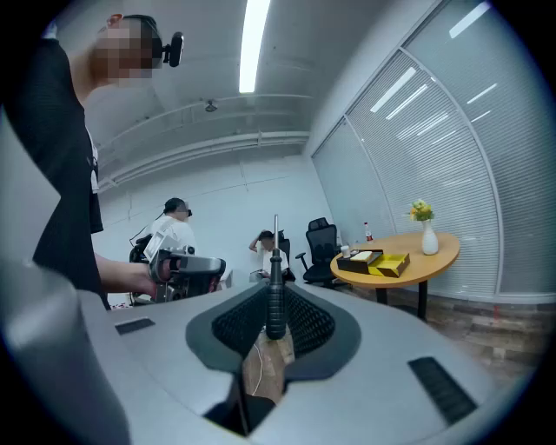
Query: Next: the screwdriver at pixel [275, 282] or the point at [340, 114], which is closer to the camera?
A: the point at [340, 114] B: the screwdriver at pixel [275, 282]
Result: B
Query: Not the pixel distance, the real one: how far is the point at [393, 191] from the screwdriver at pixel [275, 282]?
A: 1.68 m B: 3.52 m
Result: A
Query: Estimate the camera's range to the point at [362, 275].
A: 0.35 m B: 0.64 m
Result: B
Query: Distance of the point at [162, 282] relative to the point at [278, 187]?
A: 3.82 m B: 2.37 m
Result: B
Query: Depth ordering question: the point at [269, 219] in front of the point at [162, 282] relative to the camera?
A: Yes B: No
Result: B
Query: Is the point at [278, 187] nearer the camera than the point at [257, 251], or is it the reverse?
A: the point at [278, 187] B: the point at [257, 251]
Result: B
